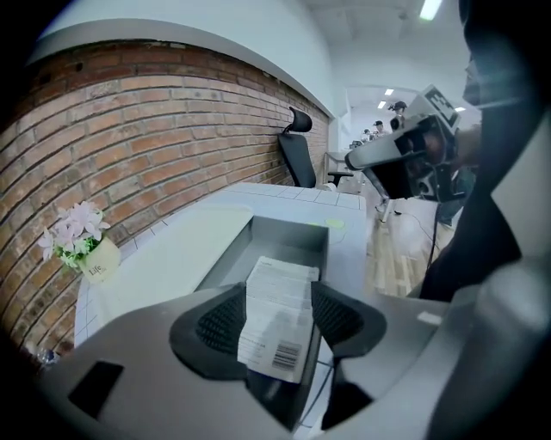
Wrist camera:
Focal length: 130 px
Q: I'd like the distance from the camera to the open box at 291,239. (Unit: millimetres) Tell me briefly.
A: 219 mm or so.
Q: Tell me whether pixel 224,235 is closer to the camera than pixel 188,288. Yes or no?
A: no
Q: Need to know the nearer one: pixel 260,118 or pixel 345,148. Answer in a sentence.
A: Pixel 260,118 is in front.
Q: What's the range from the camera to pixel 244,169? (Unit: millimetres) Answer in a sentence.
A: I'd estimate 698 mm.
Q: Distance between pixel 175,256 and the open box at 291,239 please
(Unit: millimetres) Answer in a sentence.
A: It comes to 176 mm.
